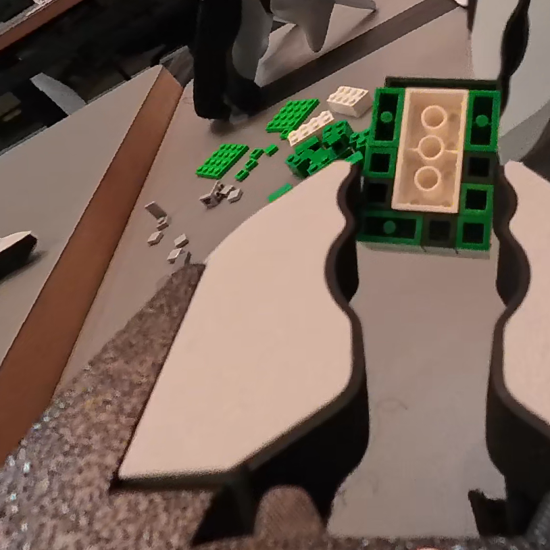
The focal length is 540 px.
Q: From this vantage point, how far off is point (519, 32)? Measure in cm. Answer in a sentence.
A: It's about 19.1cm away.
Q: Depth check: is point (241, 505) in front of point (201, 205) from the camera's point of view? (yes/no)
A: Yes.
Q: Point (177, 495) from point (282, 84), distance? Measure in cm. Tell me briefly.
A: About 42.4cm.
